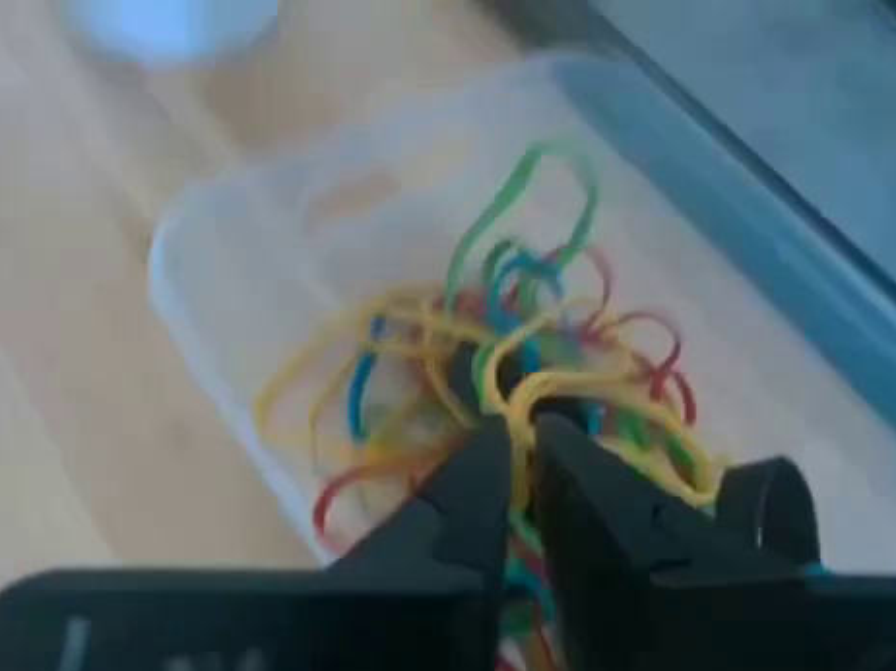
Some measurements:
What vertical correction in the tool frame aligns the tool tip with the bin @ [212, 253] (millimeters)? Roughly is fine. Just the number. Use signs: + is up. 12
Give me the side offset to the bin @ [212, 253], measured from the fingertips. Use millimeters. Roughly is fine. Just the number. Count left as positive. 93
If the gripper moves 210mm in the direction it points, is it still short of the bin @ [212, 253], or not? No.
